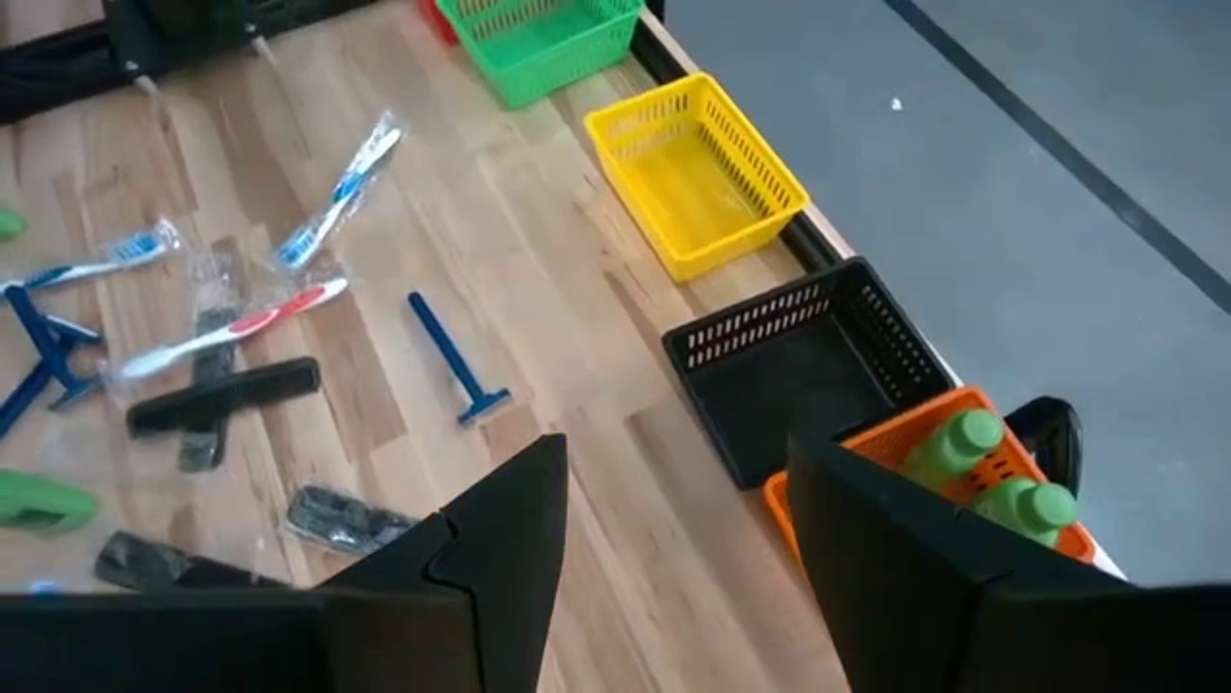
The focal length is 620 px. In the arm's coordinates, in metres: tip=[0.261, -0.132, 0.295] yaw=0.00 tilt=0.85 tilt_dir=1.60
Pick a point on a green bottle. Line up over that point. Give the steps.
Green bottle: at (968, 436)
Spot straight below the gripper: (663, 613)
Offset right in the picture ≈ 0.161 m
Offset up in the picture ≈ 0.076 m
Picture right, in the arm's axes = (cos(yaw), sin(yaw)) = (cos(0.00), sin(0.00)) = (1.000, 0.000)
Picture up, in the arm's axes = (-sin(yaw), cos(yaw)) = (0.000, 1.000)
Move = offset right × picture right + offset up × picture up = 0.161 × (1.000, 0.000) + 0.076 × (0.000, 1.000) = (0.161, 0.076) m
Target = tip + move = (0.261, -0.132) + (0.161, 0.076) = (0.422, -0.056) m
Distance to move = √(0.161² + 0.076²) = 0.178 m
Lined up to begin with (within 0.02 m)? 0.178 ≥ 0.02, so no
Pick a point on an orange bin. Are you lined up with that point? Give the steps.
Orange bin: at (881, 443)
Spot straight below the gripper: (663, 613)
Offset right in the picture ≈ 0.136 m
Offset up in the picture ≈ 0.091 m
Picture right, in the arm's axes = (cos(yaw), sin(yaw)) = (cos(0.00), sin(0.00)) = (1.000, 0.000)
Picture up, in the arm's axes = (-sin(yaw), cos(yaw)) = (0.000, 1.000)
Move = offset right × picture right + offset up × picture up = 0.136 × (1.000, 0.000) + 0.091 × (0.000, 1.000) = (0.136, 0.091) m
Target = tip + move = (0.261, -0.132) + (0.136, 0.091) = (0.397, -0.041) m
Distance to move = √(0.136² + 0.091²) = 0.164 m
Lined up (within 0.02 m)? 0.164 ≥ 0.02, so no
